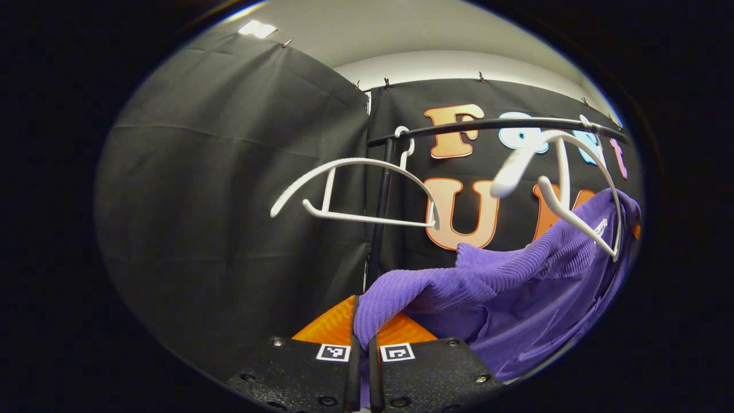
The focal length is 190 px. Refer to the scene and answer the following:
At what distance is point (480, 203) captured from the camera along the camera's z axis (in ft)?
1.894

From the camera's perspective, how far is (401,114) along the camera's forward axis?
30.70 inches

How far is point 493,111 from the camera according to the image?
0.546 m

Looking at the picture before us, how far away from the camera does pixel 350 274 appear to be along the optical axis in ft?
2.315

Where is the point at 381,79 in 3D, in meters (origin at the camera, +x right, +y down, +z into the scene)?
(0.089, -0.914, 0.864)

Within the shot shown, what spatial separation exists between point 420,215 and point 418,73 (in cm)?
91.4

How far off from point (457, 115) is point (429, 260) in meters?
0.722

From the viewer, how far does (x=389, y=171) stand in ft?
1.032

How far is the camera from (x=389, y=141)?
0.310m

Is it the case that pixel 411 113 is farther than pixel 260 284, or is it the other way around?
pixel 411 113

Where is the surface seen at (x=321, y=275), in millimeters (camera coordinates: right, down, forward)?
(-160, 261, 592)

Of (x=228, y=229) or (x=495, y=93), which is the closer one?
(x=228, y=229)

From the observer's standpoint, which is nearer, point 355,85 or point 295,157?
point 295,157

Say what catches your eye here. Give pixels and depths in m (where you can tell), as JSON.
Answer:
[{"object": "white hanger", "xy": [564, 189]}, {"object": "black rail", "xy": [493, 124], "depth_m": 0.183}]

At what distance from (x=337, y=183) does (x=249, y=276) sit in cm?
48.6

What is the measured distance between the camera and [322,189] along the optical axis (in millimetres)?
633

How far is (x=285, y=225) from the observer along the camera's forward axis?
1.676 feet

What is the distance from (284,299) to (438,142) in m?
0.868
